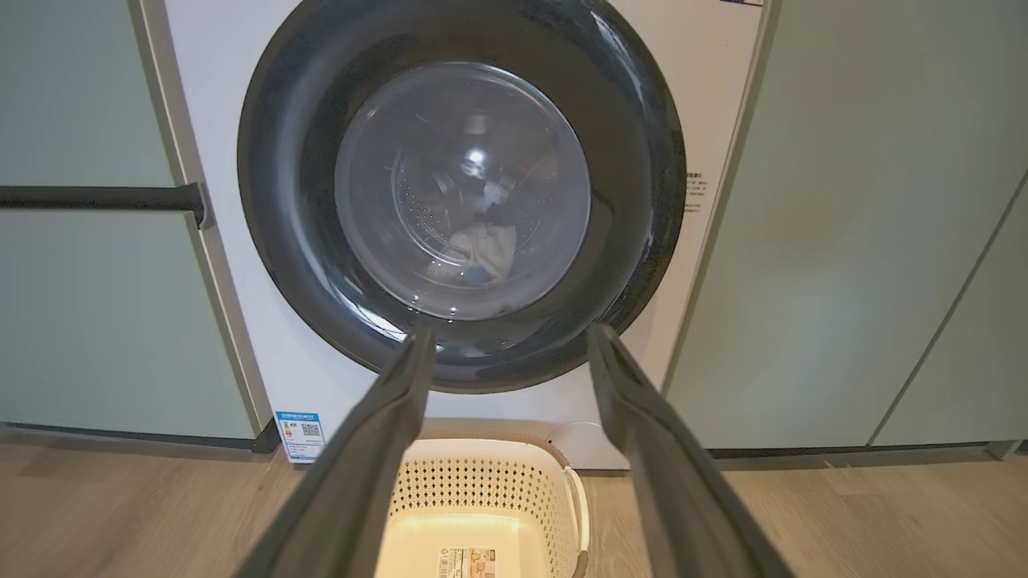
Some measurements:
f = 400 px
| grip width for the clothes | 8.7 cm |
